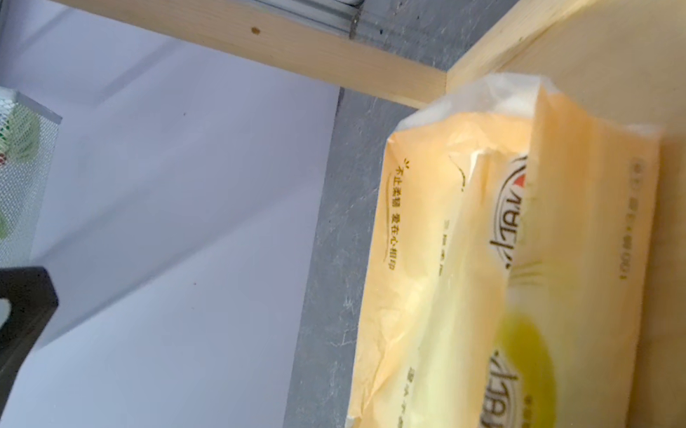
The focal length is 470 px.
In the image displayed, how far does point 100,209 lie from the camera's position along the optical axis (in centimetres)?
61.5

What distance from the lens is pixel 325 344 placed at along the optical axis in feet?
1.567

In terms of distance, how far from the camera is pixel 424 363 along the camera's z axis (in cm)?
12.5

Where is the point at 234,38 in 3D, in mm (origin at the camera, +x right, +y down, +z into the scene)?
(-40, -64, 196)

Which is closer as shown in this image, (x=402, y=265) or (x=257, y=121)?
(x=402, y=265)

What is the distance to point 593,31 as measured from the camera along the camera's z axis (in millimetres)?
138

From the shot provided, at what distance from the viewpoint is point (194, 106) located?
0.628 m

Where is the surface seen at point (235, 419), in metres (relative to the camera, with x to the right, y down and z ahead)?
(-0.128, 0.242, 0.634)

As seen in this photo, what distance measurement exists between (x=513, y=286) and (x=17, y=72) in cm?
65.6

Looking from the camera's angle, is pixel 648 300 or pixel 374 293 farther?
pixel 374 293

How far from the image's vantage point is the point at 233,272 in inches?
25.20

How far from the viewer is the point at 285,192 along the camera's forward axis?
645 millimetres

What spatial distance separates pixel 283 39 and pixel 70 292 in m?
0.518

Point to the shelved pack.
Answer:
(485,342)

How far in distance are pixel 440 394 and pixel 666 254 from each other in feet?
0.210

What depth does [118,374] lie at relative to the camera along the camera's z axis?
617 millimetres

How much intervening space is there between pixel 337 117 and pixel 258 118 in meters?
0.108
